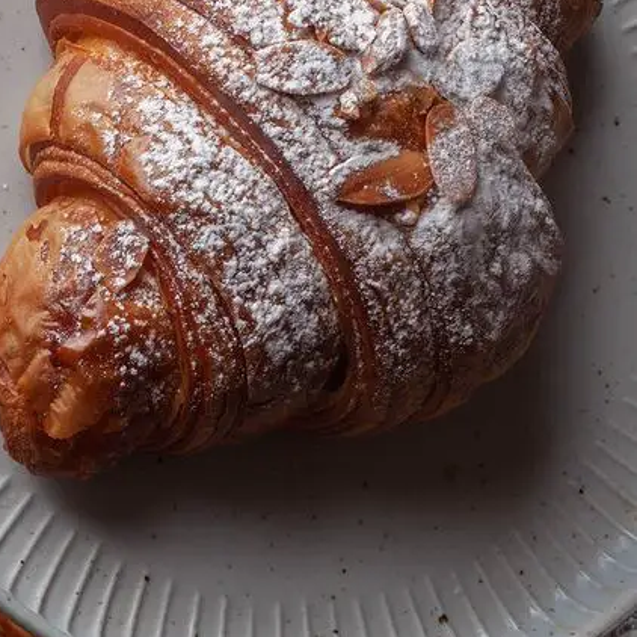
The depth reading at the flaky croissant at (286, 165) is 37.6 centimetres.
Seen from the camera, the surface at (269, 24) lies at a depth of 37.9 centimetres.
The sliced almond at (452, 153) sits 38.3 centimetres from the camera.
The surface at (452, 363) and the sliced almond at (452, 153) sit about 4.3 centimetres from each other.
